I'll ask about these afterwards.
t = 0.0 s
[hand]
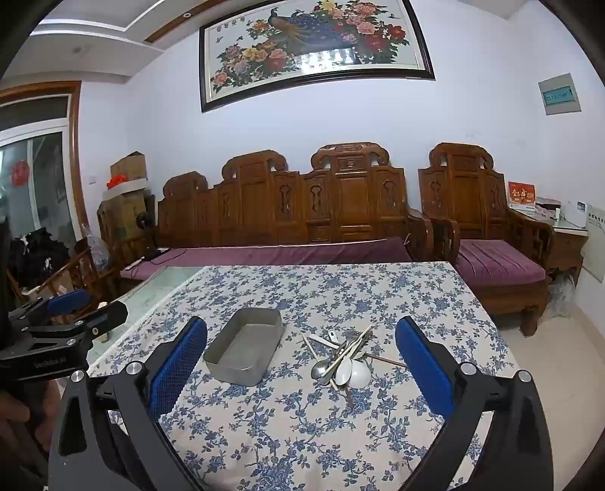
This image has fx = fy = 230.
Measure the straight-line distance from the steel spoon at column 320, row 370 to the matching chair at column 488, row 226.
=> 1.53 m
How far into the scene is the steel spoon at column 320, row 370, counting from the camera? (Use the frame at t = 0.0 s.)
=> 0.42 m
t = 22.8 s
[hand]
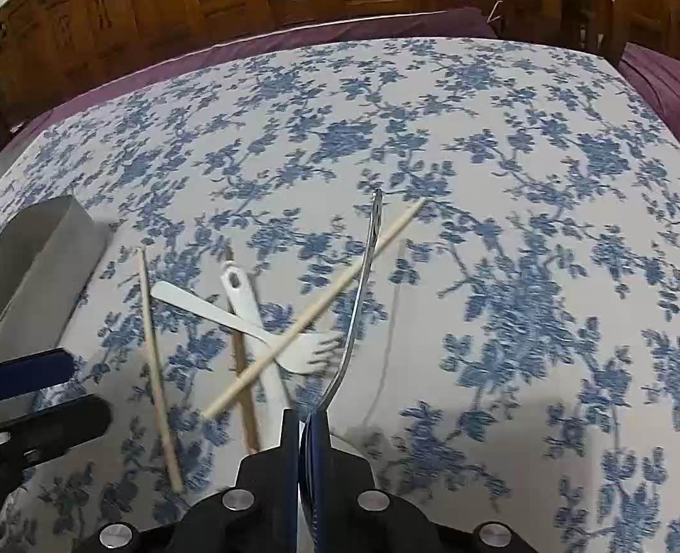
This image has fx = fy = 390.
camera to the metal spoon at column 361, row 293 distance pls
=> 0.22 m
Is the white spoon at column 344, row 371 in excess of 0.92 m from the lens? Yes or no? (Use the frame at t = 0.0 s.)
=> No
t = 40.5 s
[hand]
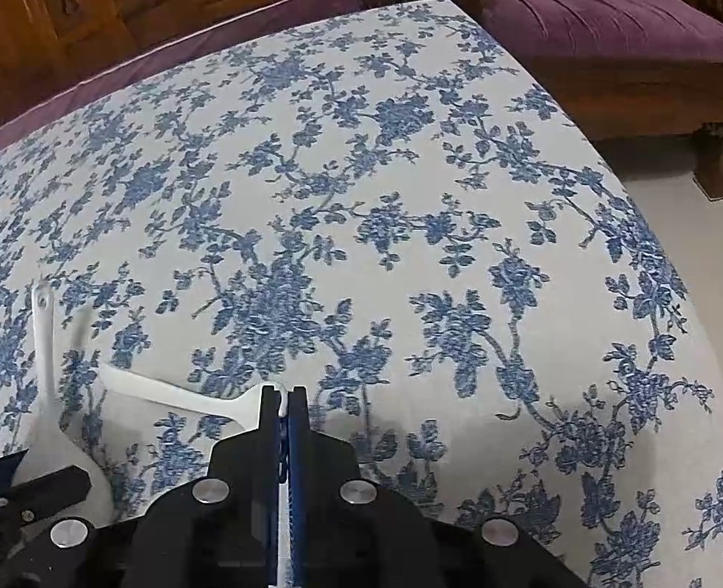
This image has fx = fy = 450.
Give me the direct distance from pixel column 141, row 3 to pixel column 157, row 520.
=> 1.33 m
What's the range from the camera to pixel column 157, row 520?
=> 0.07 m
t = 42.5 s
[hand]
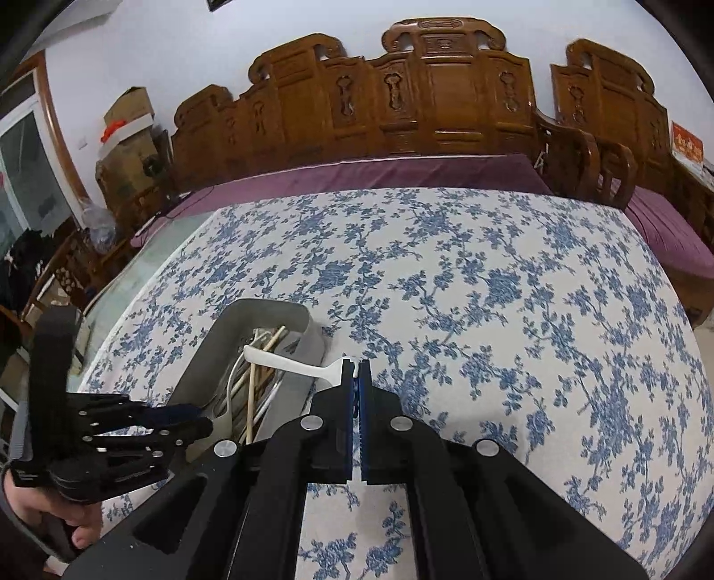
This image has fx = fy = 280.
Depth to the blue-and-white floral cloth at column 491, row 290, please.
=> 0.31 m
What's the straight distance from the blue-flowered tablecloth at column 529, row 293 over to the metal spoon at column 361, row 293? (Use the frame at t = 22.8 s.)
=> 0.10 m
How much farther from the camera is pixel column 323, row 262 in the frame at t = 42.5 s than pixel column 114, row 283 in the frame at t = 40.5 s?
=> 0.13 m
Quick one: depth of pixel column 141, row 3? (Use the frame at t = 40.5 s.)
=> 0.94 m
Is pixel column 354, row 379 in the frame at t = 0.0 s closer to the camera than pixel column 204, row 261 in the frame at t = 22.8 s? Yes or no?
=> No
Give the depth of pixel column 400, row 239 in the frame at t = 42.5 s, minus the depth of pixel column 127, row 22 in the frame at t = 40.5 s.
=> -0.55 m
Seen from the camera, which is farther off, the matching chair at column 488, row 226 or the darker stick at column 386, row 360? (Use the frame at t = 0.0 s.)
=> The matching chair
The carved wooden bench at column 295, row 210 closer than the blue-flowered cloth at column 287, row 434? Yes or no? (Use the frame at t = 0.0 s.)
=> No
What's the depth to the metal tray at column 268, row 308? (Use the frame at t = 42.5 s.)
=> 0.31 m
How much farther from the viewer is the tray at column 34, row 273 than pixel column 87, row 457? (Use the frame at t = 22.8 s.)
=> 0.04 m
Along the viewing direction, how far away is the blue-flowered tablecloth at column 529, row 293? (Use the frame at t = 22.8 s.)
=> 0.21 m
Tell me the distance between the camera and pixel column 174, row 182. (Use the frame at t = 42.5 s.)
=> 1.52 m
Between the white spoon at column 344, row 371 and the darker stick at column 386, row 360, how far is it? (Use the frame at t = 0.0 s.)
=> 0.10 m
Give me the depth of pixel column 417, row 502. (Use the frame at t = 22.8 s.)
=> 0.15 m
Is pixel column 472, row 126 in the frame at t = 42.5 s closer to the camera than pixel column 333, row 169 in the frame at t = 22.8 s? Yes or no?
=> No
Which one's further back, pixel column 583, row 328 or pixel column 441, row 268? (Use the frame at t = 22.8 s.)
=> Pixel column 441, row 268
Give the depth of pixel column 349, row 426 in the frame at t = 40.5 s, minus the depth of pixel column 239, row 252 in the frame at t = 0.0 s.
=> -1.34 m
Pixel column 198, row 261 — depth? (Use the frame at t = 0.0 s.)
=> 1.49 m
